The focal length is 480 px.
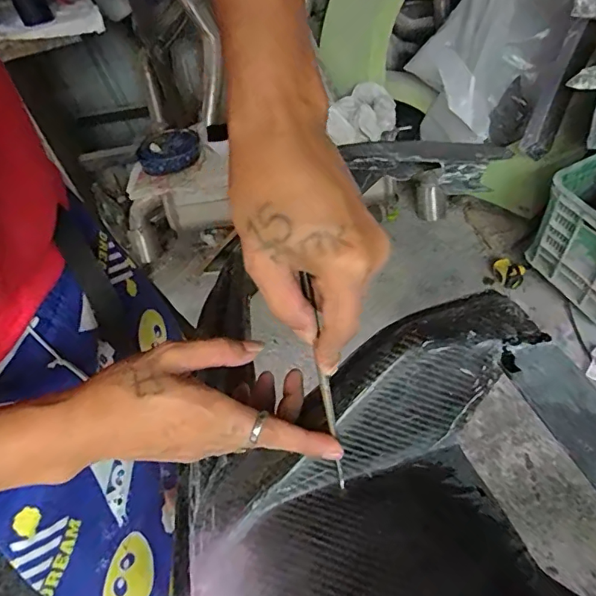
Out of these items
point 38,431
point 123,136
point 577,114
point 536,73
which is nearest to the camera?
point 38,431

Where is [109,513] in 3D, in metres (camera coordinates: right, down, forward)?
(-0.175, 0.200, 0.473)

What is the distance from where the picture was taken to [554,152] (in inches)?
59.63

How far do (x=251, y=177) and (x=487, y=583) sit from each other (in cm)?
25.9

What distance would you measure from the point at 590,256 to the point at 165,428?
118.9cm

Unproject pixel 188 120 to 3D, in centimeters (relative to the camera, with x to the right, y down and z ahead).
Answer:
(-48.0, -78.2, 208.3)

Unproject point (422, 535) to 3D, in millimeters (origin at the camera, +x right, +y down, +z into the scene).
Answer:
(78, 146, 303)

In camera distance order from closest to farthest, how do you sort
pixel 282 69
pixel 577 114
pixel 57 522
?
pixel 282 69 < pixel 57 522 < pixel 577 114

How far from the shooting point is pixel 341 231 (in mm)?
228

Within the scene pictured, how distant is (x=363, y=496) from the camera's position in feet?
1.068

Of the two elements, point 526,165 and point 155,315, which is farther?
point 526,165

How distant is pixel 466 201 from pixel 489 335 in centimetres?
156.0

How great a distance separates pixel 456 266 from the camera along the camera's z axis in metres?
1.607

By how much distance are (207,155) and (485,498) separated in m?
1.466

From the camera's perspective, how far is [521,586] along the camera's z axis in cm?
27.6

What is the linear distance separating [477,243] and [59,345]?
145.1 centimetres

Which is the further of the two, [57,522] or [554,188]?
[554,188]

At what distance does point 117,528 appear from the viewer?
1.566 feet

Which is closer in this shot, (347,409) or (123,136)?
(347,409)

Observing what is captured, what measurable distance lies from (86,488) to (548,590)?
381mm

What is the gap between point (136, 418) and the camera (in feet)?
1.002

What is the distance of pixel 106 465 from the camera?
0.484 m

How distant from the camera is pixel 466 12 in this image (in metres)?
1.588
